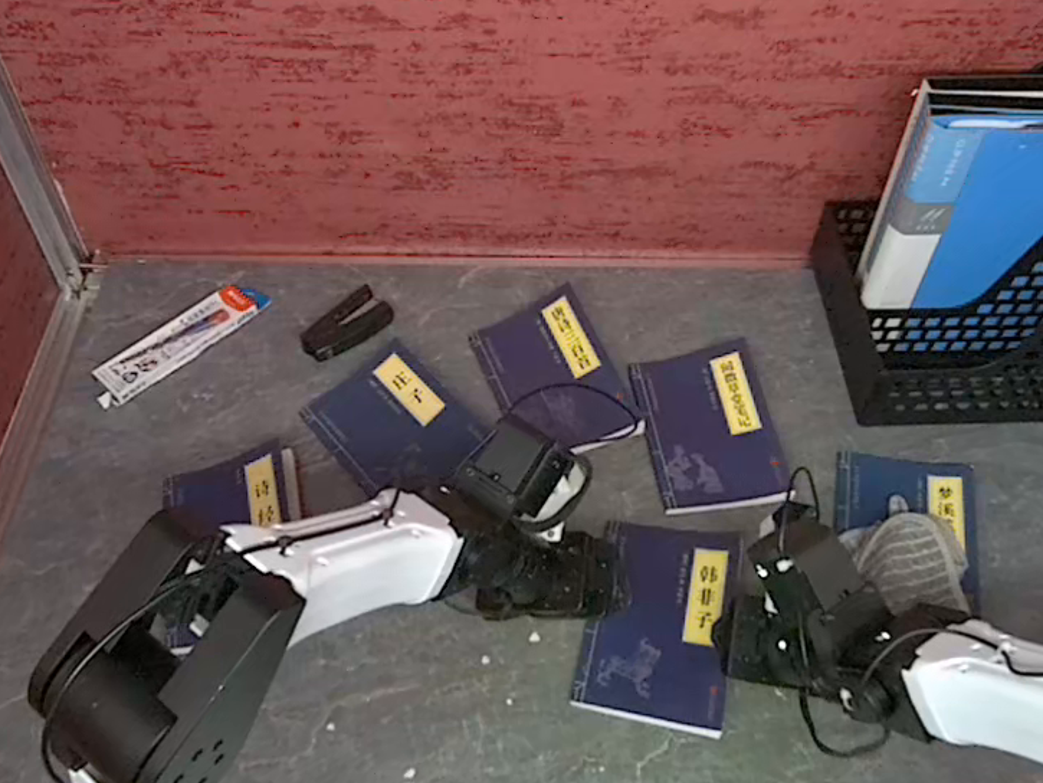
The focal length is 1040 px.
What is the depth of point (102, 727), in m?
0.494
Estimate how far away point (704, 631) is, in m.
0.931
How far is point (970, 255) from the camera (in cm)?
102.2
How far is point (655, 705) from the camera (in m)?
0.888
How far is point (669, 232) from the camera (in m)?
1.231
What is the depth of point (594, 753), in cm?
87.8
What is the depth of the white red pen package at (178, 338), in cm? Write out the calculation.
True span ≈ 20.6 cm
Edge pixels: (97, 390), (258, 287)
Apparent span = √((258 − 97)² + (390 − 287)²) = 191 px
Depth = focal length × true span / apparent span = 1040 × 20.6 / 191 = 112.2 cm
